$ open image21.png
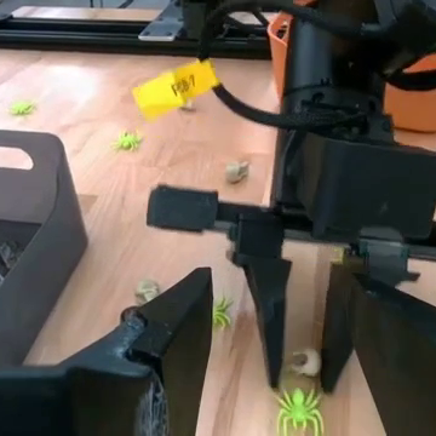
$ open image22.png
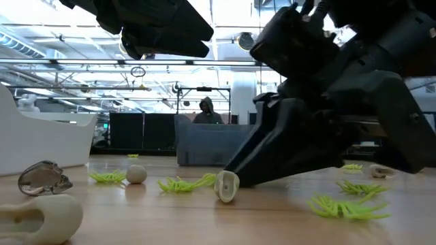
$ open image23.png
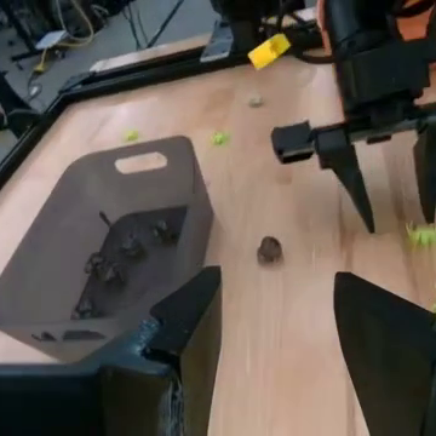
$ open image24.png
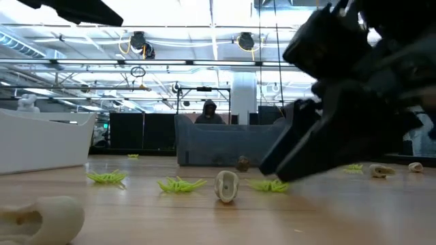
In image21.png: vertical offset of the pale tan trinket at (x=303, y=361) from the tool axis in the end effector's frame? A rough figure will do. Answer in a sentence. Aligning the fingers with the pale tan trinket at (x=303, y=361), as seen in the wrist camera, takes a vertical move of 10 cm down.
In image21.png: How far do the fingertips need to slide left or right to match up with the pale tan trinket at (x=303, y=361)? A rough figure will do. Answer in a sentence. The left-right offset of the pale tan trinket at (x=303, y=361) with respect to the end effector is 3 cm to the right.
